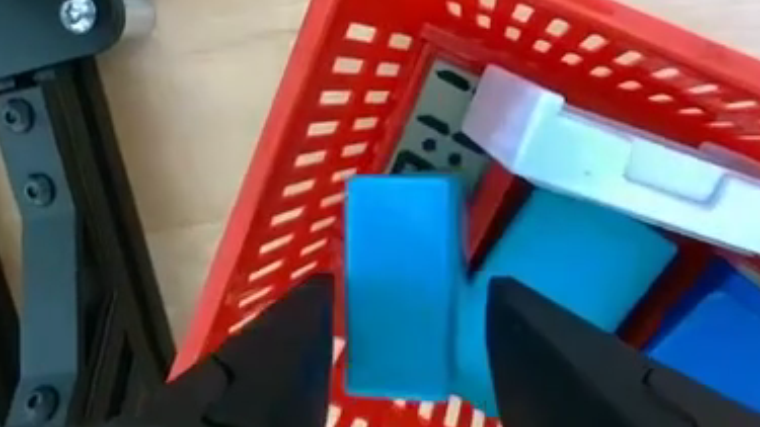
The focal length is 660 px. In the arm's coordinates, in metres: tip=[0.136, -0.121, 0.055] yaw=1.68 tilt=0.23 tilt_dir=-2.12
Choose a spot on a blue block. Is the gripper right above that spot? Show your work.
Blue block: pixel (400, 294)
Spot straight below the gripper: (407, 302)
Offset right in the picture ≈ 0.000 m
Offset up in the picture ≈ 0.004 m
Picture right, in the arm's axes = (cos(yaw), sin(yaw)) = (cos(1.68), sin(1.68)) = (-0.109, 0.994)
Picture up, in the arm's axes = (-sin(yaw), cos(yaw)) = (-0.994, -0.109)
Move = offset right · picture right + offset up · picture up = 0.000 · (-0.109, 0.994) + 0.004 · (-0.994, -0.109) = (-0.004, 0.000) m
Goal = tip + move = (0.136, -0.121) + (-0.004, 0.000) = (0.132, -0.121) m
Distance to move = √((-0.004)² + 0.000²) = 0.004 m
Lined up (within 0.02 m)? 0.004 < 0.02, so yes
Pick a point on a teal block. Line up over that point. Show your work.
Teal block: pixel (572, 264)
Spot straight below the gripper: (407, 302)
Offset right in the picture ≈ 0.033 m
Offset up in the picture ≈ -0.004 m
Picture right, in the arm's axes = (cos(yaw), sin(yaw)) = (cos(1.68), sin(1.68)) = (-0.109, 0.994)
Picture up, in the arm's axes = (-sin(yaw), cos(yaw)) = (-0.994, -0.109)
Move = offset right · picture right + offset up · picture up = 0.033 · (-0.109, 0.994) + (-0.004) · (-0.994, -0.109) = (0.000, 0.033) m
Goal = tip + move = (0.136, -0.121) + (0.000, 0.033) = (0.136, -0.088) m
Distance to move = √(0.000² + 0.033²) = 0.033 m
Lined up before moving (within 0.02 m)? 0.033 ≥ 0.02, so no
